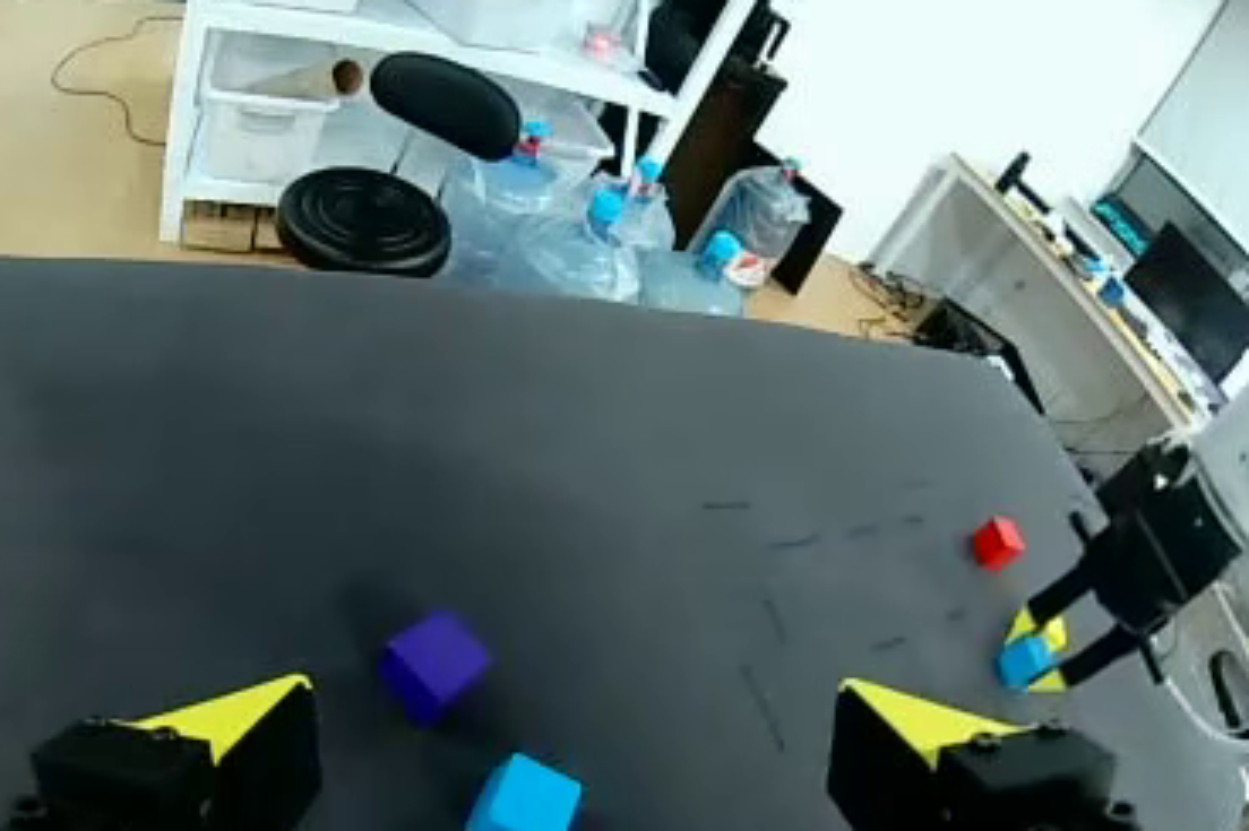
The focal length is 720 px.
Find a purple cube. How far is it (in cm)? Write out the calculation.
Position in the image: (429, 659)
Endpoints: (400, 634), (460, 694)
Size in the image = √((460 − 400)² + (694 − 634)²) = 85 px
Actual size ≈ 3.2 cm
Depth = focal length × actual size / size in the image = 720 × 3.2 / 85 = 27.1 cm
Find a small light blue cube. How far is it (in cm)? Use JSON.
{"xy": [527, 802], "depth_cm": 23.1}
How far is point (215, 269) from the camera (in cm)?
38.2
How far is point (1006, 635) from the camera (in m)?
0.462
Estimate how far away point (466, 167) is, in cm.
135.6
